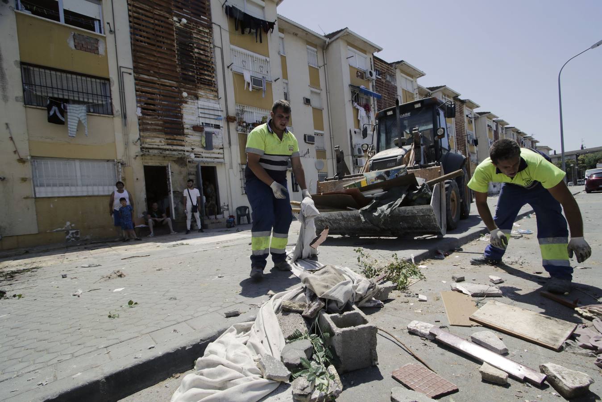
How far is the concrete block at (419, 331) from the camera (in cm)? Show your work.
Endpoints: (407, 327), (435, 335)
True size ≈ 20.6 cm
Apparent size = √((435 − 407)² + (335 − 327)²) = 29 px
Focal length ≈ 300 px
Depth = focal length × true size / apparent size = 300 × 20.6 / 29 = 213.1 cm
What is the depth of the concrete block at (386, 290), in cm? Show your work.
Endpoints: (389, 281), (381, 301)
True size ≈ 19.2 cm
Apparent size = √((389 − 381)² + (301 − 281)²) = 22 px
Depth = focal length × true size / apparent size = 300 × 19.2 / 22 = 261.8 cm
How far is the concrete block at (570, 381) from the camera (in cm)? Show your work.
Endpoints: (539, 366), (593, 383)
True size ≈ 27.1 cm
Apparent size = √((593 − 539)² + (383 − 366)²) = 57 px
Depth = focal length × true size / apparent size = 300 × 27.1 / 57 = 142.6 cm
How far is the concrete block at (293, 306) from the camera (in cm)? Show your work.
Endpoints: (280, 305), (305, 308)
True size ≈ 17.7 cm
Apparent size = √((305 − 280)² + (308 − 305)²) = 25 px
Depth = focal length × true size / apparent size = 300 × 17.7 / 25 = 212.4 cm
